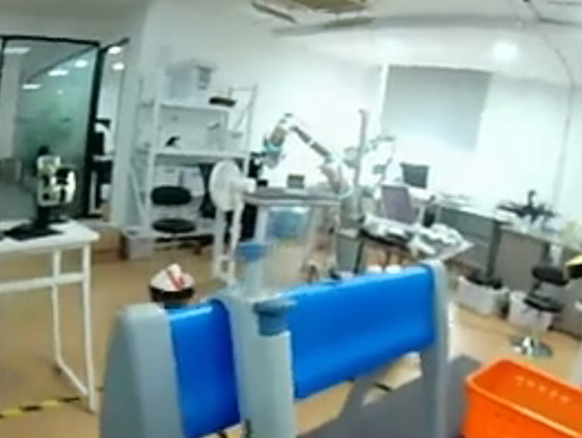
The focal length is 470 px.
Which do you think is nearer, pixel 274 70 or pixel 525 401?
pixel 525 401

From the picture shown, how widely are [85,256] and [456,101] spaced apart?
208.88 inches

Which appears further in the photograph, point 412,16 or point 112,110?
point 112,110

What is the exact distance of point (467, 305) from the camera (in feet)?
12.430

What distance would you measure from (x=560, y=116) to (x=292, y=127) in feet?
11.936

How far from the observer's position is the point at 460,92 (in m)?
5.709

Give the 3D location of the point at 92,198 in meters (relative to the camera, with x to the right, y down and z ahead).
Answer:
(-2.480, -0.329, 5.585)

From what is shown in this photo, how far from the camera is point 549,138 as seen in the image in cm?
486.3

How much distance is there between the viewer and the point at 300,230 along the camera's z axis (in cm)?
549.2

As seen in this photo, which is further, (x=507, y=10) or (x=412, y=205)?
(x=507, y=10)

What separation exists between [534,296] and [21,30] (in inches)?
228.21

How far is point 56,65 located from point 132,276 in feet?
10.412

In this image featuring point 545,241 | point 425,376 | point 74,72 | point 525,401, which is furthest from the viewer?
point 74,72

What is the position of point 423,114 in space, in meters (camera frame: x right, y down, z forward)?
(1.756, -1.460, 6.133)

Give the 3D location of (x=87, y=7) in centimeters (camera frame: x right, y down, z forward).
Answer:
(-222.2, -247.6, 459.2)

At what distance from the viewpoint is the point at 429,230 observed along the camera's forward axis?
244.4 cm

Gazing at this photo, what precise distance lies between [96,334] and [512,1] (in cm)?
379.2

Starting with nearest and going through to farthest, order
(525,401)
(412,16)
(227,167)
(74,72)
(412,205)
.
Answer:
1. (525,401)
2. (412,205)
3. (227,167)
4. (412,16)
5. (74,72)

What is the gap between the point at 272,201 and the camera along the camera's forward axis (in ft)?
10.547

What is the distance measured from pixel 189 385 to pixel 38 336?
2555 millimetres

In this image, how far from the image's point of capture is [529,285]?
3769 mm

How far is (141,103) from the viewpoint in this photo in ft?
14.831

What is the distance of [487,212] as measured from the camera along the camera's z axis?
16.558 feet
